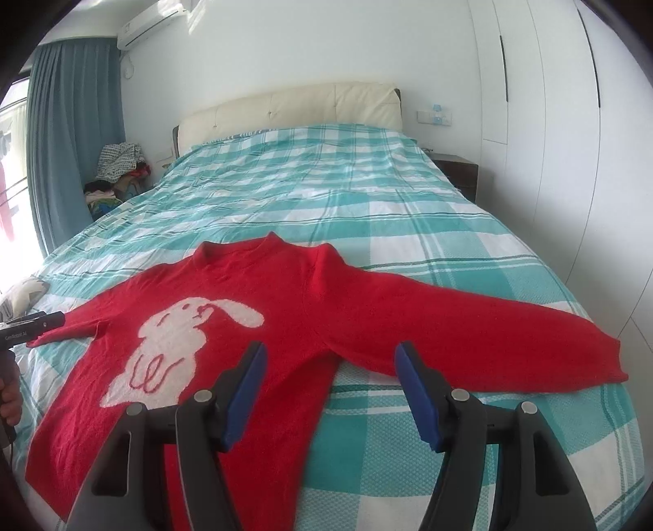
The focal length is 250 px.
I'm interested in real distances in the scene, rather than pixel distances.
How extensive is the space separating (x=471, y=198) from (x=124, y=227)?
5.949ft

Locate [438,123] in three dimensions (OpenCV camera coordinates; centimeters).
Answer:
(76.5, -110.6, 139.6)

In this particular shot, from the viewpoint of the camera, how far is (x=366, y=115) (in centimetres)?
129.0

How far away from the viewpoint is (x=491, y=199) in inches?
56.63

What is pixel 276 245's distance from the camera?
1.223 ft

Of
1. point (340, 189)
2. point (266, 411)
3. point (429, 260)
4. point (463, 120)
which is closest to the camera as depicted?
point (266, 411)

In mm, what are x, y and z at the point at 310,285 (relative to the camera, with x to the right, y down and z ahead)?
(-23, 5, 296)

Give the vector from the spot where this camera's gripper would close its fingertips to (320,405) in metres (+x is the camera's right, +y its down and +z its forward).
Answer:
(-0.009, 0.062, 0.053)

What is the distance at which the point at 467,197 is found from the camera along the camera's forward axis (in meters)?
1.340

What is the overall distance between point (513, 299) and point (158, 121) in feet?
8.435

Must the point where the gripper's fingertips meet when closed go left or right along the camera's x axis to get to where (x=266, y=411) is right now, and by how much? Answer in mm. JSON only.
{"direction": "left", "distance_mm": 51}

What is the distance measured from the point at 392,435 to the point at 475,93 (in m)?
2.061

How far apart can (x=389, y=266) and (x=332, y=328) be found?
12.5 cm

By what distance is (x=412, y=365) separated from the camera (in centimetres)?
9.4

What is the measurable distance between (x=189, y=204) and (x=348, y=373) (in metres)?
0.850

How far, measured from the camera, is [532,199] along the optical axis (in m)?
0.957

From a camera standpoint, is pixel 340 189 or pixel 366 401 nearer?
pixel 366 401

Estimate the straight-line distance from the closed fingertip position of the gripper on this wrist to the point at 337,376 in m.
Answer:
0.094

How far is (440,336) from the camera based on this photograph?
8.46 inches

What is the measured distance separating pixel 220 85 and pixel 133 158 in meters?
1.035

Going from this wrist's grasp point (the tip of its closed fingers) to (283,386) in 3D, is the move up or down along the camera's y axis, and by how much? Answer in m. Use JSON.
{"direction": "down", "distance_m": 0.052}

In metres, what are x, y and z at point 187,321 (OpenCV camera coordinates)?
(-0.176, 0.050, 0.273)

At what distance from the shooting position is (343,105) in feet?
4.189

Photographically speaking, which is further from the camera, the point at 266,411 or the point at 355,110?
the point at 355,110

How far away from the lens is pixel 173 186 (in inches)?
46.95

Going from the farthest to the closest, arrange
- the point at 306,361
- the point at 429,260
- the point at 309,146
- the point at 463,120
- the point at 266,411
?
the point at 463,120 > the point at 309,146 > the point at 429,260 > the point at 306,361 > the point at 266,411
